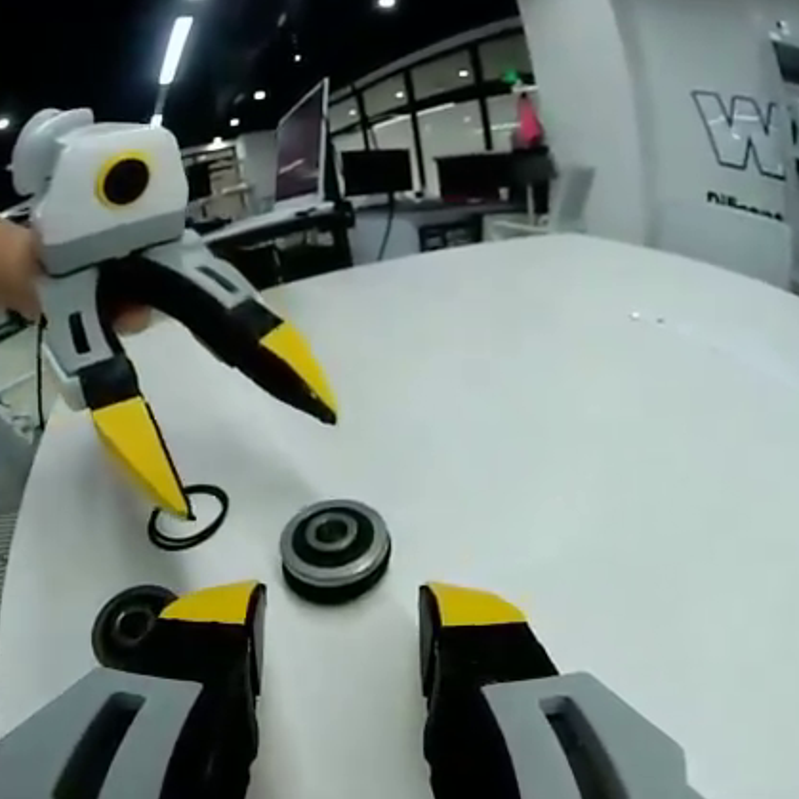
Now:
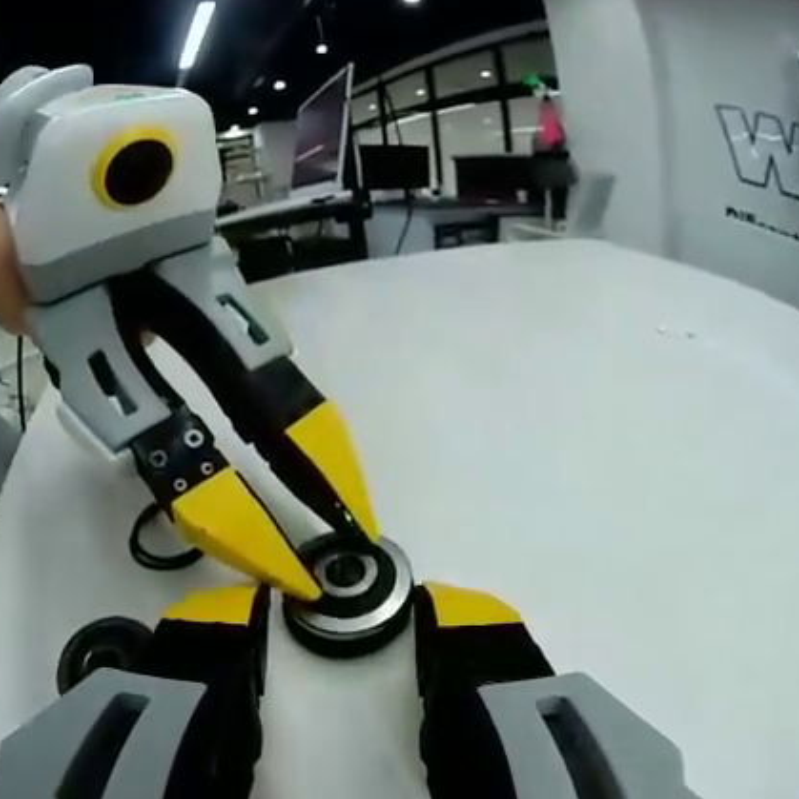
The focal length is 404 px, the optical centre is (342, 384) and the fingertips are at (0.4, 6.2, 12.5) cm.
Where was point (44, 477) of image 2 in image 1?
[64, 475]
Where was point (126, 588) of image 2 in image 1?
[147, 567]
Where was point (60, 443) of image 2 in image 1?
[78, 444]
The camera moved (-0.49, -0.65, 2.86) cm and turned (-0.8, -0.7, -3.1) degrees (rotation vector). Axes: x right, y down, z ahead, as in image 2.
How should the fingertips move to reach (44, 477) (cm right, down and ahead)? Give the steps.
In image 1: (64, 475)
Lens distortion: too large to triangulate
Depth ≈ 19.7 cm
Right of the camera ≈ -18.6 cm
Down from the camera ≈ 5.8 cm
Offset = (right, down, depth) - fingertips = (-18.6, 5.8, 19.7) - (0.4, 6.2, 12.5) = (-19.0, -0.4, 7.2) cm
Between the fingers? no
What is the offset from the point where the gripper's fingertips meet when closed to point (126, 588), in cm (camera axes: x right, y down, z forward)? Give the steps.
In image 1: (147, 567)
Lens distortion: too large to triangulate
Depth ≈ 13.2 cm
Right of the camera ≈ -8.8 cm
Down from the camera ≈ 8.3 cm
Offset = (right, down, depth) - fingertips = (-8.8, 8.3, 13.2) - (0.4, 6.2, 12.5) = (-9.2, 2.1, 0.7) cm
Between the fingers? no
